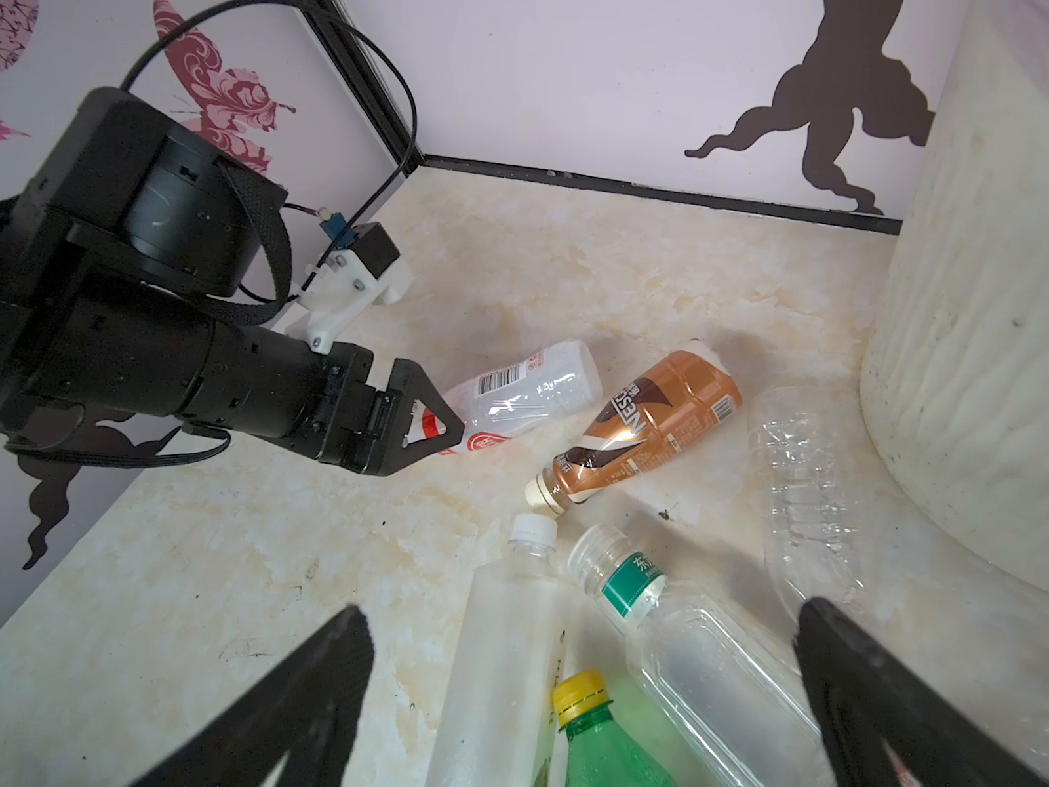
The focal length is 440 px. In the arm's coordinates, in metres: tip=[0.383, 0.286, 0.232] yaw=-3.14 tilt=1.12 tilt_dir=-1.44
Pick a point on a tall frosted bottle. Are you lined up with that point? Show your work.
Tall frosted bottle: pixel (493, 742)
Spot straight below the gripper: (675, 686)
Error right in the image ~ -0.090 m
Error up in the image ~ -0.023 m
Image right, in the arm's axes = (cos(yaw), sin(yaw)) = (cos(-3.14), sin(-3.14)) = (-1.000, -0.002)
Image up, in the arm's axes = (-sin(yaw), cos(yaw)) = (0.002, -1.000)
Move = error right * image right + error up * image up = -0.090 * (-1.000, -0.002) + (-0.023) * (0.002, -1.000) = (0.090, 0.023) m
New position = tip + move = (0.383, 0.286) + (0.090, 0.023) = (0.473, 0.309) m
Length of the move = sqrt(0.090**2 + 0.023**2) = 0.093 m
Lined up (within 0.02 m)? 0.093 >= 0.02, so no
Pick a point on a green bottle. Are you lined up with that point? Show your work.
Green bottle: pixel (611, 761)
Spot straight below the gripper: (675, 686)
Error right in the image ~ -0.031 m
Error up in the image ~ -0.030 m
Image right, in the arm's axes = (cos(yaw), sin(yaw)) = (cos(-3.14), sin(-3.14)) = (-1.000, -0.002)
Image up, in the arm's axes = (-sin(yaw), cos(yaw)) = (0.002, -1.000)
Move = error right * image right + error up * image up = -0.031 * (-1.000, -0.002) + (-0.030) * (0.002, -1.000) = (0.031, 0.030) m
New position = tip + move = (0.383, 0.286) + (0.031, 0.030) = (0.414, 0.316) m
Length of the move = sqrt(0.031**2 + 0.030**2) = 0.043 m
Lined up (within 0.02 m)? 0.043 >= 0.02, so no
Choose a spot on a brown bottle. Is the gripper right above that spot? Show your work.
Brown bottle: pixel (686, 395)
Spot straight below the gripper: (675, 686)
Error right in the image ~ 0.032 m
Error up in the image ~ 0.146 m
Image right, in the arm's axes = (cos(yaw), sin(yaw)) = (cos(-3.14), sin(-3.14)) = (-1.000, -0.002)
Image up, in the arm's axes = (-sin(yaw), cos(yaw)) = (0.002, -1.000)
Move = error right * image right + error up * image up = 0.032 * (-1.000, -0.002) + 0.146 * (0.002, -1.000) = (-0.032, -0.146) m
New position = tip + move = (0.383, 0.286) + (-0.032, -0.146) = (0.351, 0.140) m
Length of the move = sqrt((-0.032)**2 + (-0.146)**2) = 0.149 m
Lined up (within 0.02 m)? 0.149 >= 0.02, so no
